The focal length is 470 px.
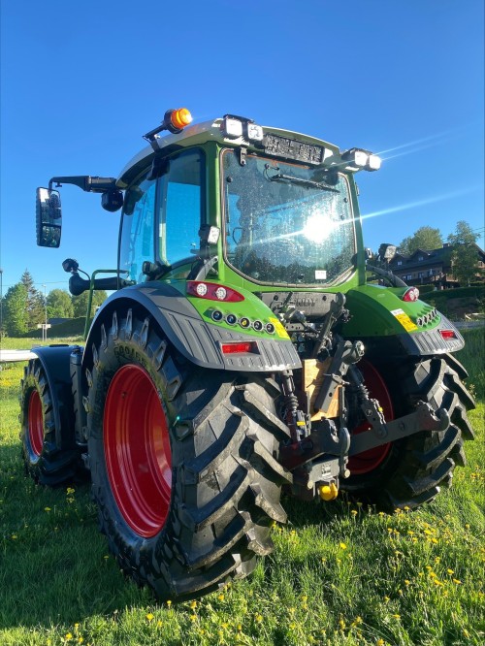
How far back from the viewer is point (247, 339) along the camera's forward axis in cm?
232

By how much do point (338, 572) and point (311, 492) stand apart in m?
0.45

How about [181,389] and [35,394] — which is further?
[35,394]

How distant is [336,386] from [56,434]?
8.48 ft

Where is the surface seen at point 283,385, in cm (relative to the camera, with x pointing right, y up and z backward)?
(22, -34, -254)

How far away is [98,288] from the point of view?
4363 millimetres

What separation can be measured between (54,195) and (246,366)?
8.20 ft

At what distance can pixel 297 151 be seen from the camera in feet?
10.8

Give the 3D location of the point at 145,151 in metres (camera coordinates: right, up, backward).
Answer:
(-0.71, 1.24, -3.44)

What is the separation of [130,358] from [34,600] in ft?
4.34

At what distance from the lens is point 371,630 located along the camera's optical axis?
82.4 inches

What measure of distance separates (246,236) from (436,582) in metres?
2.17

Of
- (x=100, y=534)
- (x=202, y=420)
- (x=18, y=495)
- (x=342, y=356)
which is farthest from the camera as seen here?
(x=18, y=495)

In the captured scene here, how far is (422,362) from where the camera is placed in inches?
125

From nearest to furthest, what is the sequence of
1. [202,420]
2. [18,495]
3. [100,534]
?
[202,420] < [100,534] < [18,495]

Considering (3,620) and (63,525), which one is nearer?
(3,620)

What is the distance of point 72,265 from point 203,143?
1927 mm

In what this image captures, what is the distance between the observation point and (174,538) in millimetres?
2215

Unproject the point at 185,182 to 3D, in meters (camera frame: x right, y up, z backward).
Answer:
(-0.37, 0.91, -3.08)

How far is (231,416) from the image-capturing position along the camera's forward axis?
7.25 ft

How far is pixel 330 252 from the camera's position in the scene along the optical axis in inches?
139

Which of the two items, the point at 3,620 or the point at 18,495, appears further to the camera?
the point at 18,495

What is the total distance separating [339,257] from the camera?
11.8 ft
